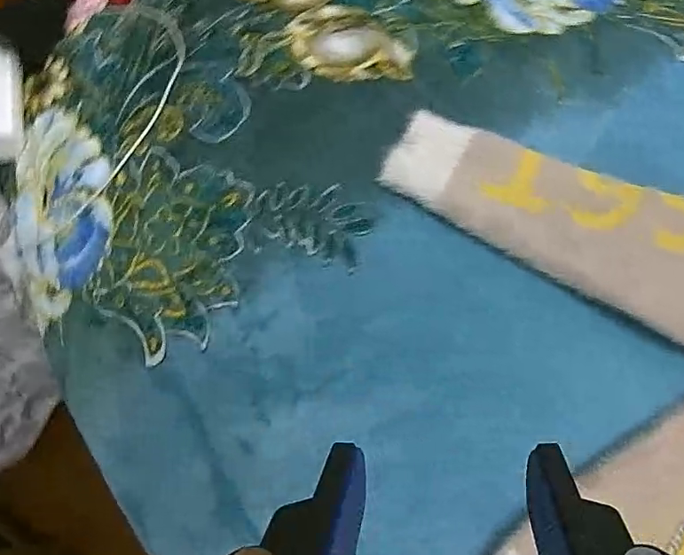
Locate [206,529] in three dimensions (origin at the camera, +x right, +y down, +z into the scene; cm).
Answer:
(-10.0, 17.1, 34.2)

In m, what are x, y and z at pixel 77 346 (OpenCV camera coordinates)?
(-0.208, 0.049, 0.387)

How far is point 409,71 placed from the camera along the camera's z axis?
1.458ft

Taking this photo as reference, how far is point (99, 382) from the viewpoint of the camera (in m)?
0.377

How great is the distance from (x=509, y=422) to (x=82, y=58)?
51.4 cm

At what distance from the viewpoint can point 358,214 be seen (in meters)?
0.406

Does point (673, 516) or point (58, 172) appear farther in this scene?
point (58, 172)

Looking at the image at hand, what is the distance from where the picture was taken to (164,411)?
0.369m

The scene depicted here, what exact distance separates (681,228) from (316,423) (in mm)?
307

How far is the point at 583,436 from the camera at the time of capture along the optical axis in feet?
1.103

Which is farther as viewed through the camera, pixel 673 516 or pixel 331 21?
pixel 331 21

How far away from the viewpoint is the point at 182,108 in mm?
448

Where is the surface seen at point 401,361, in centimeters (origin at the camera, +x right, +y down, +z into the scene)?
(4.0, 5.7, 36.8)

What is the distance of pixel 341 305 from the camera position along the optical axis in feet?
1.262

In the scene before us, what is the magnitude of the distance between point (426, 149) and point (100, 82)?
0.318 metres

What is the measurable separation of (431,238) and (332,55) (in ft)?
0.631

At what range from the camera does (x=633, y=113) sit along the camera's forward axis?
42.0 cm

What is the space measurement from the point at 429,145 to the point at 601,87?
17.6 centimetres

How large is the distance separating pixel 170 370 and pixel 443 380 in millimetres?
194

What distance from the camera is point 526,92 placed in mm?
431
